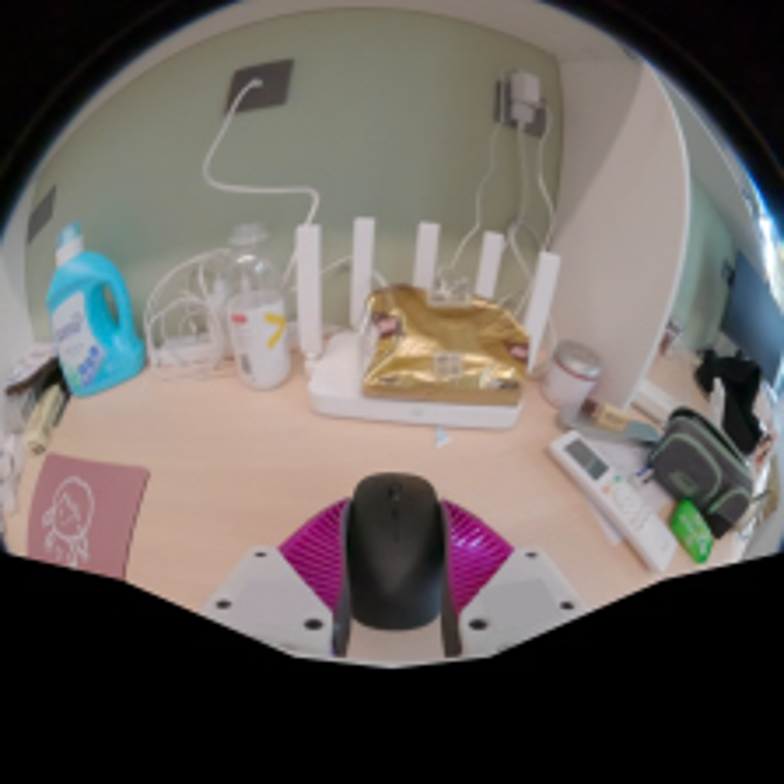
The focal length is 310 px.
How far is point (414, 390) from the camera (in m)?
0.282
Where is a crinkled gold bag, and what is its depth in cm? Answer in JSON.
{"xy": [411, 348], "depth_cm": 27.8}
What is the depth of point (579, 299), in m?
0.370
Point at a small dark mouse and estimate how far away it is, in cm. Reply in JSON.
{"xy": [397, 582], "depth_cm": 10.4}
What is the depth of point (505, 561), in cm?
9.2
